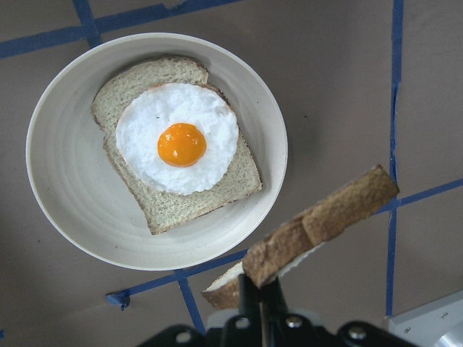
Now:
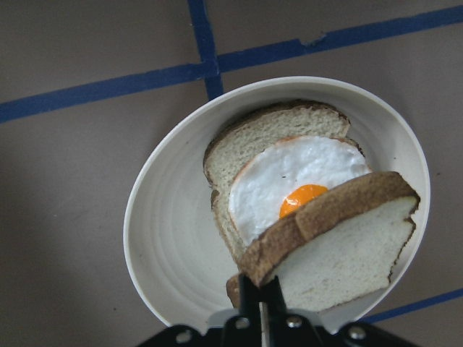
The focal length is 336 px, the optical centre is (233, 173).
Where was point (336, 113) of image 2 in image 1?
[195, 63]
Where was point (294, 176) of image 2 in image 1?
[167, 116]
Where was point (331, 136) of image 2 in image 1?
[195, 83]
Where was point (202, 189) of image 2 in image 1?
[97, 133]
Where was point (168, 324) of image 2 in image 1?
[79, 245]
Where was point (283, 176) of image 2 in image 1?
[157, 116]
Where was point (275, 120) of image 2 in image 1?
[144, 70]
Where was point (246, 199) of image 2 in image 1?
[129, 138]
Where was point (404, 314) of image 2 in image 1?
hidden
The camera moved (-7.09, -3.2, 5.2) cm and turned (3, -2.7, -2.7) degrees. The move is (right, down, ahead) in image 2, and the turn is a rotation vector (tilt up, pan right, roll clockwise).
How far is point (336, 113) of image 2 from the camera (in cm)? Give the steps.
In image 1: (195, 63)
Lens distortion: small
With the camera's turn undone = (195, 63) rotated by (-3, 2.7, 2.7) degrees = (216, 81)
Parallax in x = 216 - 336 = -120 px
Pixels from centre = 216 - 233 = -17 px
Depth = (focal length * move right - pixels from centre * move ahead) / parallax = (336 * (-7.09) - (-17) * 5.2) / (-120) = (-2382.24 - (-88.4)) / (-120) = -2293.84 / (-120) = 19.1 cm
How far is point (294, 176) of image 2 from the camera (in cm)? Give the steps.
In image 1: (167, 116)
Lens distortion: small
With the camera's turn undone = (167, 116) rotated by (-3, 2.7, 2.7) degrees = (186, 132)
Parallax in x = 186 - 294 = -108 px
Pixels from centre = 186 - 233 = -47 px
Depth = (focal length * move right - pixels from centre * move ahead) / parallax = (336 * (-7.09) - (-47) * 5.2) / (-108) = (-2382.24 - (-244.4)) / (-108) = -2137.84 / (-108) = 19.8 cm
